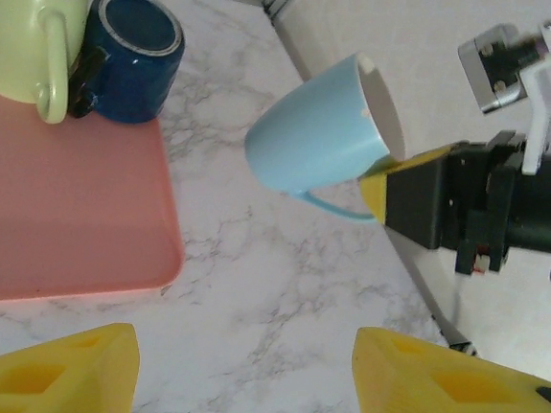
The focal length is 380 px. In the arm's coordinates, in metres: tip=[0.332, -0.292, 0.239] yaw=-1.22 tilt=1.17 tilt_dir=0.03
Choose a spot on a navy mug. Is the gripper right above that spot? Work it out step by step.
Navy mug: pixel (122, 80)
Spot straight below the gripper: (48, 407)
Gap right in the picture ≈ -0.022 m, after correcting for the viewing angle (in raw pixels, the point is right of the landing spot)
Gap up in the picture ≈ 0.251 m
Picture right, in the arm's axes = (cos(yaw), sin(yaw)) = (cos(-1.22), sin(-1.22)) = (0.344, -0.939)
Picture up, in the arm's axes = (-sin(yaw), cos(yaw)) = (0.939, 0.344)
Move = gap right × picture right + gap up × picture up = -0.022 × (0.344, -0.939) + 0.251 × (0.939, 0.344) = (0.228, 0.107) m
New position = tip + move = (0.332, -0.292) + (0.228, 0.107) = (0.560, -0.185) m
Distance to move = √(0.228² + 0.107²) = 0.252 m
Lined up (within 0.02 m)? 0.252 ≥ 0.02, so no
